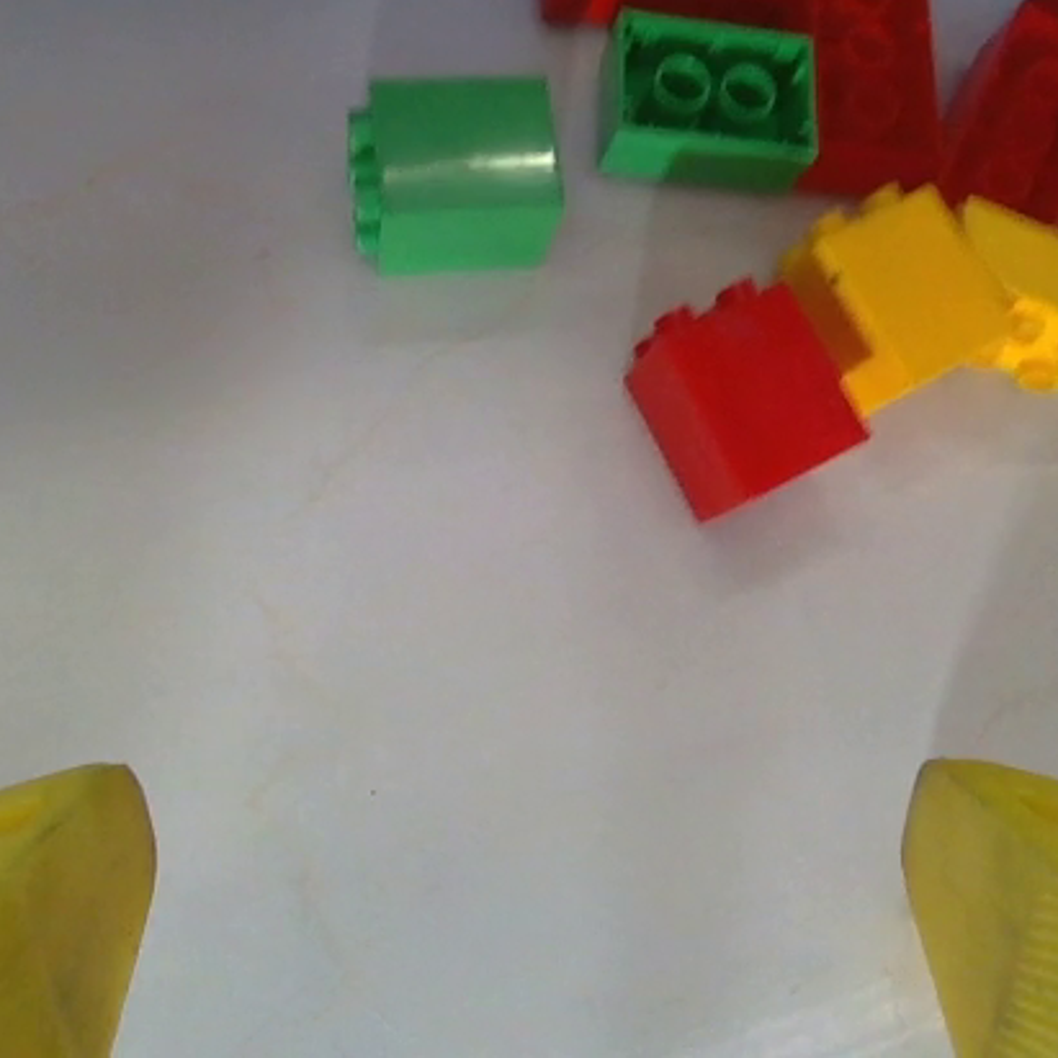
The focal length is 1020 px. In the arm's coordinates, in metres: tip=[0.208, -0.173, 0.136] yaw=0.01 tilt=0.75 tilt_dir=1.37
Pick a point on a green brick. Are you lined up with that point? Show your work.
Green brick: at (454, 173)
Going straight down, the gripper lands at: (415, 768)
Gap right in the image ~ 0.003 m
Gap up in the image ~ 0.118 m
Image right, in the arm's axes = (cos(yaw), sin(yaw)) = (cos(0.01), sin(0.01)) = (1.000, 0.010)
Image up, in the arm's axes = (-sin(yaw), cos(yaw)) = (-0.010, 1.000)
Move = gap right * image right + gap up * image up = 0.003 * (1.000, 0.010) + 0.118 * (-0.010, 1.000) = (0.002, 0.118) m
Goal = tip + move = (0.208, -0.173) + (0.002, 0.118) = (0.210, -0.055) m
Length of the move = sqrt(0.002**2 + 0.118**2) = 0.118 m
Lined up (within 0.02 m)? 0.118 >= 0.02, so no
